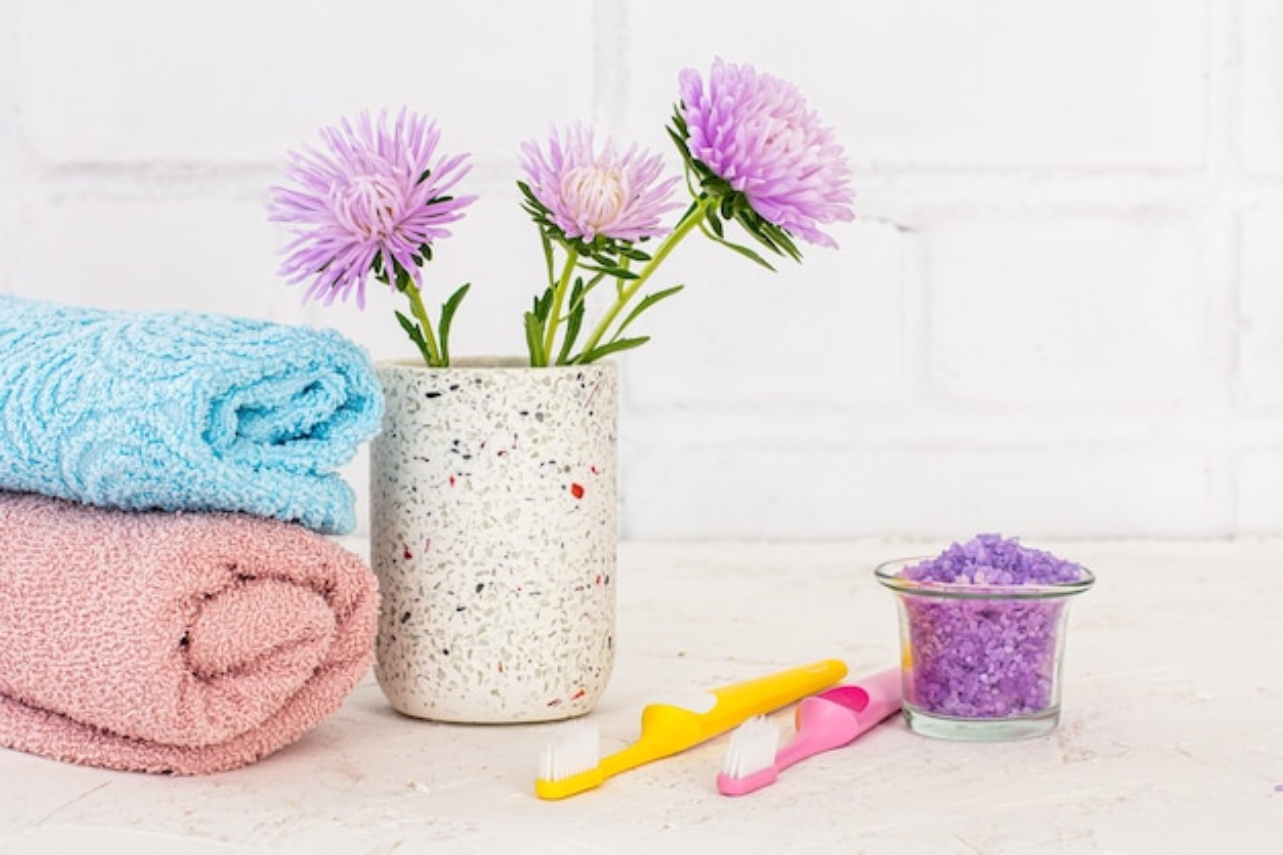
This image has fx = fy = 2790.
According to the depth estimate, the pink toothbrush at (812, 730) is 83.5 cm from the camera.
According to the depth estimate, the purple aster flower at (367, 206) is 82.0 cm from the camera.
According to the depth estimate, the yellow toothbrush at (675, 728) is 82.7 cm from the camera.
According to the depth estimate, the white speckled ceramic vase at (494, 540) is 84.5 cm from the camera.
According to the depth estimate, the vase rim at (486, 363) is 88.8 cm from the camera.
